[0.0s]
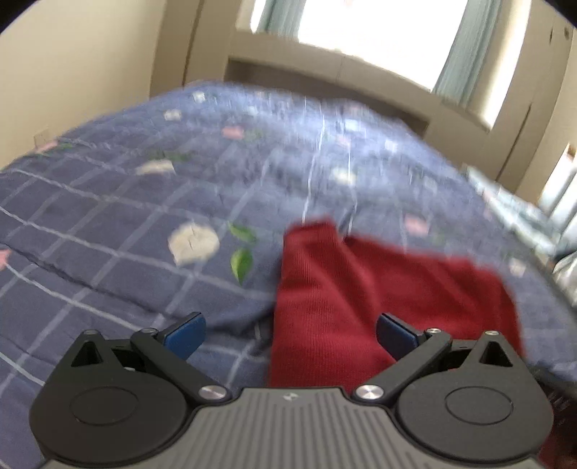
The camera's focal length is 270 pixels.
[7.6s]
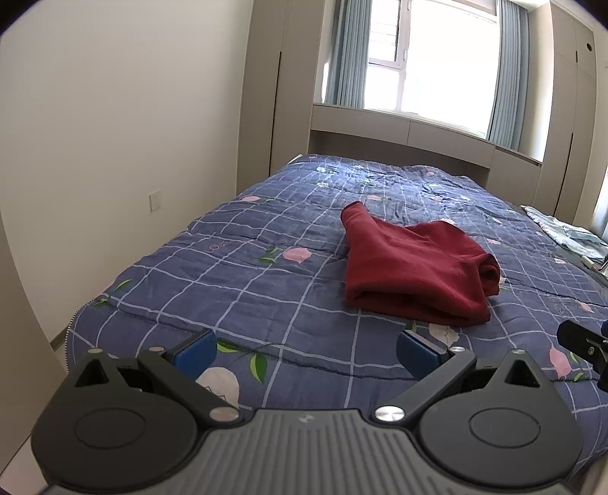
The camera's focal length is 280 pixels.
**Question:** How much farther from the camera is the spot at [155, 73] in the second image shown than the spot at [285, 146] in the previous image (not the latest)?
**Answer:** 48.5cm

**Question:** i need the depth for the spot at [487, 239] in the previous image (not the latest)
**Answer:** 40.0cm

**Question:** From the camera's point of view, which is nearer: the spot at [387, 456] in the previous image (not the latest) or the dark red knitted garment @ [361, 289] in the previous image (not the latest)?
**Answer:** The spot at [387, 456] in the previous image (not the latest)

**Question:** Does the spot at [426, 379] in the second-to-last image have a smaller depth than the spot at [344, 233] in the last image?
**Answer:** Yes

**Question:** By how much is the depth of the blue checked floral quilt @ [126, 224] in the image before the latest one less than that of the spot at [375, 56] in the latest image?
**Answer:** 178.1cm

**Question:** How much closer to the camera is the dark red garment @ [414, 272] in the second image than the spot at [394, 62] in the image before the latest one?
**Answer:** 128.2cm

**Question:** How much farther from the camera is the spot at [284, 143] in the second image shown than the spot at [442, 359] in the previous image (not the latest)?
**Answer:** 185.7cm

